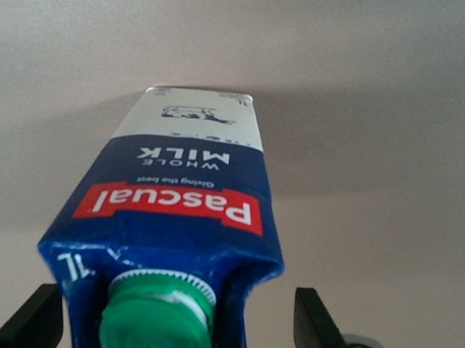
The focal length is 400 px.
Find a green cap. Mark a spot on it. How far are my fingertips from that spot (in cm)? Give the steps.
Where the fingertips would meet: at (178, 309), depth ≈ 16.4 cm
Green cap: at (158, 315), depth ≈ 9.5 cm
Forward = object depth - fingertip depth = 9.5 - 16.4 = -6.9 cm
Right of the fingertips ≈ -0.1 cm
Down from the fingertips ≈ -2.5 cm
Straight-line distance = √(forward² + right² + down²) = √((-6.9)² + (-0.1)² + (-2.5)²) = 7.3 cm
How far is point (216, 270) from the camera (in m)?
0.101
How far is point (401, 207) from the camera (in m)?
0.303
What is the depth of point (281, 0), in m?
0.249
